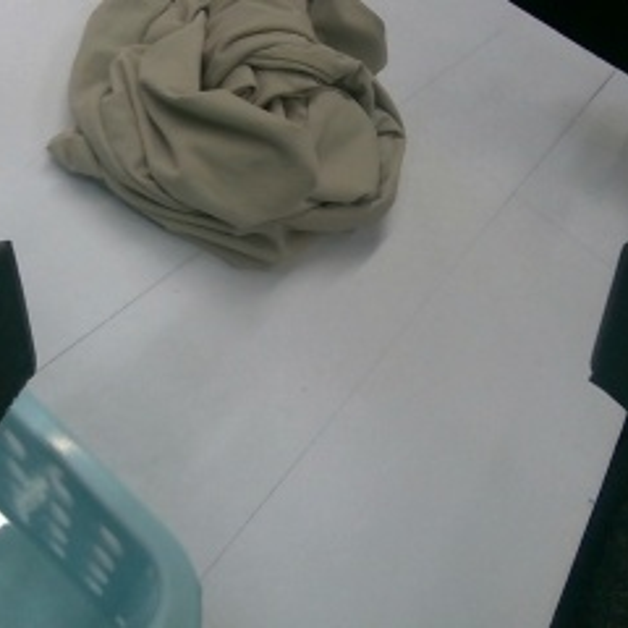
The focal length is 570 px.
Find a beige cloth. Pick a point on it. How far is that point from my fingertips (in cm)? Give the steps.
Where the fingertips would meet: at (302, 289), depth ≈ 10.8 cm
Beige cloth: at (236, 134), depth ≈ 22.7 cm
Forward = object depth - fingertip depth = 22.7 - 10.8 = 11.9 cm
Right of the fingertips ≈ -2.1 cm
Down from the fingertips ≈ -6.7 cm
Distance = sqrt(forward^2 + right^2 + down^2) = sqrt(11.9^2 + (-2.1)^2 + (-6.7)^2) = 13.8 cm
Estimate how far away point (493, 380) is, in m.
0.264
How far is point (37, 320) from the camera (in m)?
0.215
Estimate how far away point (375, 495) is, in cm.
21.6
